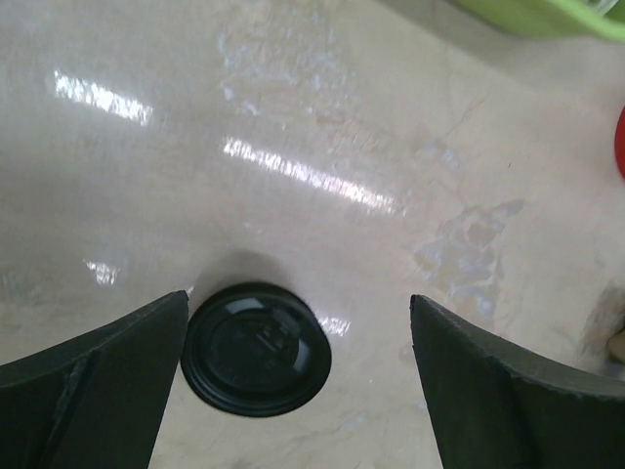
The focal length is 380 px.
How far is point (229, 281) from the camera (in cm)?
25.9
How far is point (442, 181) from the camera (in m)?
0.30
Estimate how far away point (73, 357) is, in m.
0.08
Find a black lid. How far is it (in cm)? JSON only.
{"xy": [257, 359], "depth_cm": 25.3}
